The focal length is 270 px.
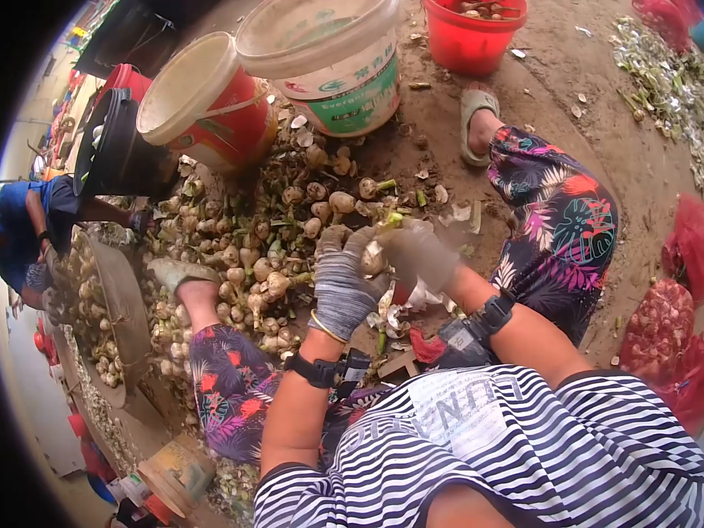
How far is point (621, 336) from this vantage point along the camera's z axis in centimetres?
50.5

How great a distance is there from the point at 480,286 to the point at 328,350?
202 mm

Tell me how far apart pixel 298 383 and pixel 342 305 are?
4.47 inches

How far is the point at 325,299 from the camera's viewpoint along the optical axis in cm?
34.0

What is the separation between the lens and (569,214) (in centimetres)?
23.2

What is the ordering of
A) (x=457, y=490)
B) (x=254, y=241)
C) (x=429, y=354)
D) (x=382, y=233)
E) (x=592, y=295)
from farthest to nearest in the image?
(x=254, y=241) > (x=429, y=354) > (x=382, y=233) > (x=592, y=295) > (x=457, y=490)

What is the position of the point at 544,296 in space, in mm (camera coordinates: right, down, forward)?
(236, 40, 273)

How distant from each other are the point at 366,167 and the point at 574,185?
50.7 centimetres

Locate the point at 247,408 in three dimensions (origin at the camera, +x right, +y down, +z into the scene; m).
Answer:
(-0.208, 0.261, 0.429)

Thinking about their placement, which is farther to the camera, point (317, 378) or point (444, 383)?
point (317, 378)

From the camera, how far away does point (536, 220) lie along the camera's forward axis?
286mm

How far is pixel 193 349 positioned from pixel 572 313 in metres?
0.703

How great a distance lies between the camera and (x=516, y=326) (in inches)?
10.45

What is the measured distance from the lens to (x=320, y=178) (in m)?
0.681

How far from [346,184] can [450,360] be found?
1.580 ft

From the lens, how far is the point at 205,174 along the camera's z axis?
818 millimetres

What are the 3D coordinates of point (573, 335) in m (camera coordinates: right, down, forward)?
(0.284, 0.094, 0.257)

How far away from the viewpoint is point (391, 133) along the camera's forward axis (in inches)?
25.06

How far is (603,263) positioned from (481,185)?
43.1 centimetres

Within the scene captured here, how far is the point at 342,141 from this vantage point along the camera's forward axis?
26.50 inches

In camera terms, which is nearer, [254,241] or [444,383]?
[444,383]

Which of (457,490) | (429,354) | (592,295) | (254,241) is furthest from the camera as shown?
(254,241)
